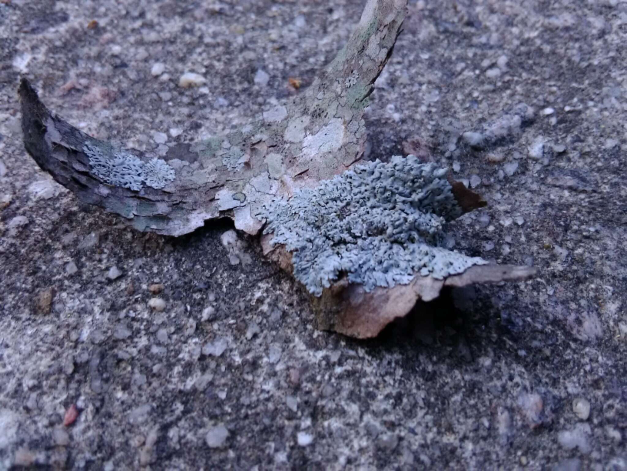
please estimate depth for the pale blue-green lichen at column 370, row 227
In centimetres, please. Looks like 16.2 cm.
